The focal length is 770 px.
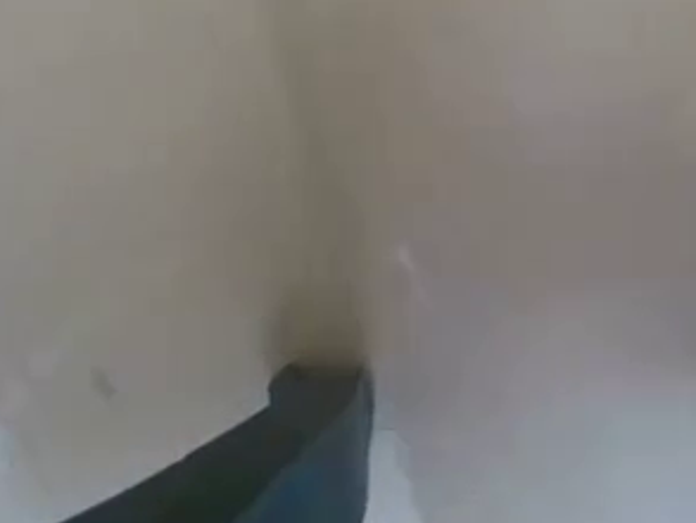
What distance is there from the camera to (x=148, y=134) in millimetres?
93

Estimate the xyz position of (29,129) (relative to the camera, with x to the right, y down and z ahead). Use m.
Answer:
(-0.034, -0.014, 0.093)

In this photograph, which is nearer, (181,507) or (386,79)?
(181,507)

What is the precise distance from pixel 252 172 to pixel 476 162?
0.087 feet

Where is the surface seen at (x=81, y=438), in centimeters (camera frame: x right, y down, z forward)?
(-3.2, 2.2, 10.4)

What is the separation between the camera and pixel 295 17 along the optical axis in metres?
0.09

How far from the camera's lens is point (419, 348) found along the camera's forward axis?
0.10 m

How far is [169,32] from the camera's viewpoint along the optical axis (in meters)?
0.09

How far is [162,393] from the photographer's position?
0.10 metres

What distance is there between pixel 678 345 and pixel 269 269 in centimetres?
5.6

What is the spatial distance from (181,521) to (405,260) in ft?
0.14

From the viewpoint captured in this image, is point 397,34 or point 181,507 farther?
point 397,34

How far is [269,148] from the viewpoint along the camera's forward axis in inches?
3.70

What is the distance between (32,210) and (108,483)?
3.6 centimetres

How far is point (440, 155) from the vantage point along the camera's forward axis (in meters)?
0.09

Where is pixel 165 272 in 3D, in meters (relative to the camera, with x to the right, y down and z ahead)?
(-0.021, 0.001, 0.098)

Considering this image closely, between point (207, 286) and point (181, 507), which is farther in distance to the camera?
point (207, 286)

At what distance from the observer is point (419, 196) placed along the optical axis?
0.10 m

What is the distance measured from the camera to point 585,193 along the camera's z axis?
96 mm

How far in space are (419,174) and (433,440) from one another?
0.121 ft

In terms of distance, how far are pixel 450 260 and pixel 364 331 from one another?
14 mm
